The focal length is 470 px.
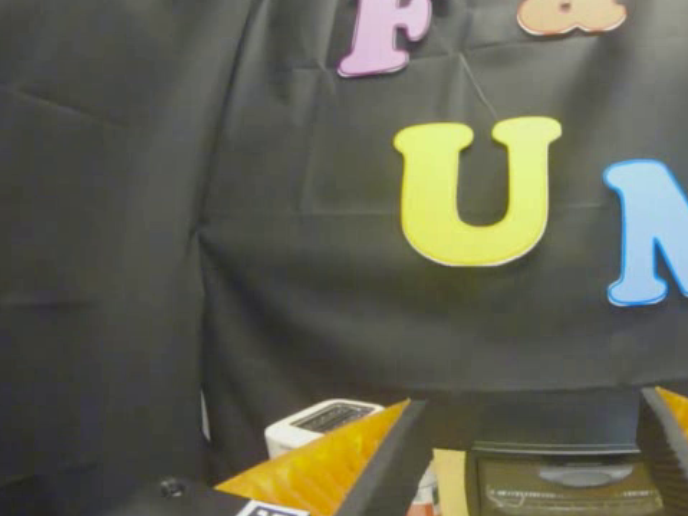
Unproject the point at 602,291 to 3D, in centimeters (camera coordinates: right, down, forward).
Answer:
(48.5, 8.5, 77.7)

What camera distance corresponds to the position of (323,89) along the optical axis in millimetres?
1122

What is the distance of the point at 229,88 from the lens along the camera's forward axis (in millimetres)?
1224

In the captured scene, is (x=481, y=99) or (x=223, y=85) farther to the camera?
(x=223, y=85)

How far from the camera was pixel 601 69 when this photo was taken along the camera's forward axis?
2.636ft

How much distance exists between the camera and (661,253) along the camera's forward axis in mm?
726

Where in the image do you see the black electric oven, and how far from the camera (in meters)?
[568,492], 0.476 meters

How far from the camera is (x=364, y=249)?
100.1 centimetres

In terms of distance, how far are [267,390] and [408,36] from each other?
1.064m

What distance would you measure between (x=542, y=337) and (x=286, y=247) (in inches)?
23.92

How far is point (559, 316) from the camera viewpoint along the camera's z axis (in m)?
0.813

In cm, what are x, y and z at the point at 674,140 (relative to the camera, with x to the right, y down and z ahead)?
(65.7, -26.6, 72.2)

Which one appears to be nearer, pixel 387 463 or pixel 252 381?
pixel 387 463

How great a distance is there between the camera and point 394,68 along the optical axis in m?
1.057

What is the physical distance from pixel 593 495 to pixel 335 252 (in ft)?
2.446

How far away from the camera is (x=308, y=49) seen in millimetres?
1169

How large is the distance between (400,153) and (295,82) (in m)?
0.416
